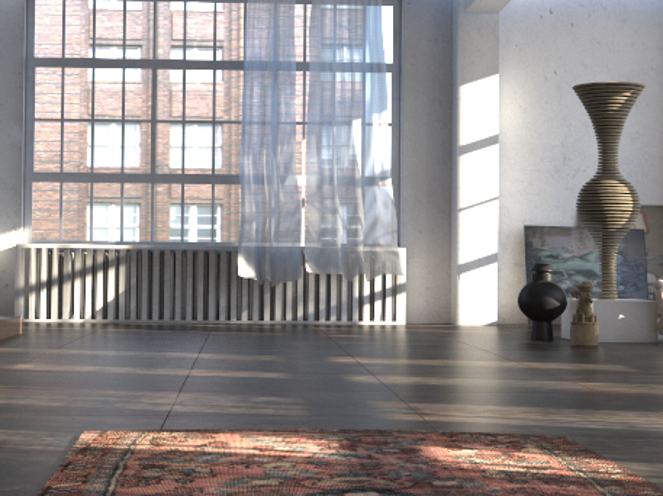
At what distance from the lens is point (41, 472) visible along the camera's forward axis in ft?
13.2

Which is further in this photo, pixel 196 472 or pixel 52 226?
pixel 52 226

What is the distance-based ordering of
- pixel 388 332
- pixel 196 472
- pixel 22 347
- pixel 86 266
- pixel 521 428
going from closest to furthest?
pixel 196 472
pixel 521 428
pixel 22 347
pixel 388 332
pixel 86 266

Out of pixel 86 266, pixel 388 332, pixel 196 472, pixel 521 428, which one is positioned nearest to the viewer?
pixel 196 472

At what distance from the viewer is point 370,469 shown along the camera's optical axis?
4060 millimetres

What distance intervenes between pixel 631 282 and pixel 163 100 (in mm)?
5707

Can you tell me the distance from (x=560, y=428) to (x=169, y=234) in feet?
31.8

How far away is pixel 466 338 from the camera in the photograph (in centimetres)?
1171

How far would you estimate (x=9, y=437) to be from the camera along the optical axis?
15.8 ft

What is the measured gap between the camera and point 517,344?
35.8 feet

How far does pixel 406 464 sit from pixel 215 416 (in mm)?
1562

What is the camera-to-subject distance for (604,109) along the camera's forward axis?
11585mm

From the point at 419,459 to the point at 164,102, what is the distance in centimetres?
1075

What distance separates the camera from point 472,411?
5.86 meters

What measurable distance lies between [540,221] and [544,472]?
35.9 ft

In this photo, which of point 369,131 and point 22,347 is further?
point 369,131

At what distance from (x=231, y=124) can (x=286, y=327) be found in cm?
256

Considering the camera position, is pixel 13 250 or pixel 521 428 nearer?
pixel 521 428

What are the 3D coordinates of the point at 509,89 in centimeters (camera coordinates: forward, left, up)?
(1483, -205, 183)

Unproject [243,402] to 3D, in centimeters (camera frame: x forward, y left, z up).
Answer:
(611, 42, -73)

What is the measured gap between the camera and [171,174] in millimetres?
14528

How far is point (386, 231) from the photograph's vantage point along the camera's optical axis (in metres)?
14.0

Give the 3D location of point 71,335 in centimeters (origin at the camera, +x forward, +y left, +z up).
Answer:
(1152, 234, -79)
